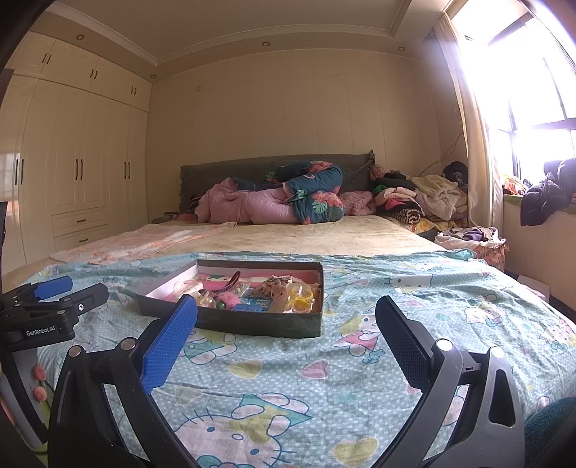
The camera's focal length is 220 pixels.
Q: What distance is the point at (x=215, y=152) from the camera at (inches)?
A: 95.0 inches
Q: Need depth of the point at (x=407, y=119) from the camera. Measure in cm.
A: 206.5 centimeters
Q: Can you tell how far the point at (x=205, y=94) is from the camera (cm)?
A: 229.6 centimeters
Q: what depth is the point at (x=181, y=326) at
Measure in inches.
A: 3.5 inches
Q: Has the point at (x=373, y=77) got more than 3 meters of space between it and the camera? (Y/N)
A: N
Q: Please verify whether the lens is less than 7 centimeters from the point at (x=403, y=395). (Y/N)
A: N
